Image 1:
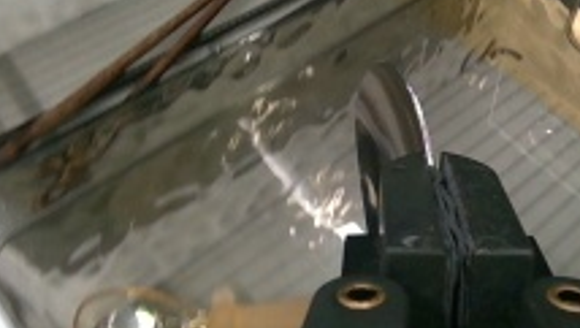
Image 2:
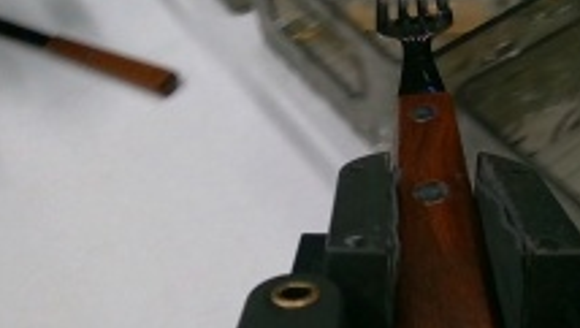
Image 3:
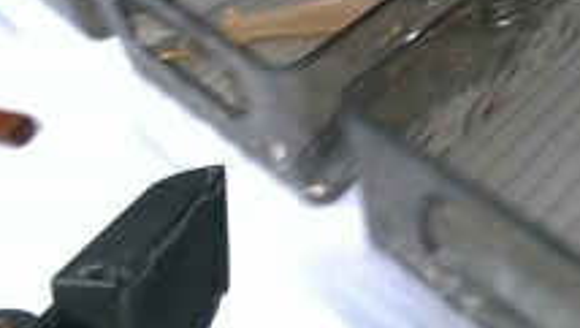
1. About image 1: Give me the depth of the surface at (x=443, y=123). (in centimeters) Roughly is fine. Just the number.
29
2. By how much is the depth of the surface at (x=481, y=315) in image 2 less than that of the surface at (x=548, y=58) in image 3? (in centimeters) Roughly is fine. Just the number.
19
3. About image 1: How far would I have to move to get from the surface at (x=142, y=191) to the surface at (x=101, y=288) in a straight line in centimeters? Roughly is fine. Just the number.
5
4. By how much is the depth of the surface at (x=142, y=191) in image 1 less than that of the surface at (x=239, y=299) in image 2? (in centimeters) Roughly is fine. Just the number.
3
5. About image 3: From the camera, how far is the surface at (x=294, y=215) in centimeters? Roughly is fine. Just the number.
24
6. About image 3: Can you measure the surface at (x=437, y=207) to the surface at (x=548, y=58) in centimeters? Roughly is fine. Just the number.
15
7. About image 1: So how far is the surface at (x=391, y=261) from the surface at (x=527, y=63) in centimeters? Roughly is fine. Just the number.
26
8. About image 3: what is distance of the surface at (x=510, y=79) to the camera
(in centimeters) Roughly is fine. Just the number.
25
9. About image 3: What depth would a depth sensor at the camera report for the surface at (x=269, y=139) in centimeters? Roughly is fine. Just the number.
23
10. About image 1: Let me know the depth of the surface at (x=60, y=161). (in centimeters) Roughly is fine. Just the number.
22
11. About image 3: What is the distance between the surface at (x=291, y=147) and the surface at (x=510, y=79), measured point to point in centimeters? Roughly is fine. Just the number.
10
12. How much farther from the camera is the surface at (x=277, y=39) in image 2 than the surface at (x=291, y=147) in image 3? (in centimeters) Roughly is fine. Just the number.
11
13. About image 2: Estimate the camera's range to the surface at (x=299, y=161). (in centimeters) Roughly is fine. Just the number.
29
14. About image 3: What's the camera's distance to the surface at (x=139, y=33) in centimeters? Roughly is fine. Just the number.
28
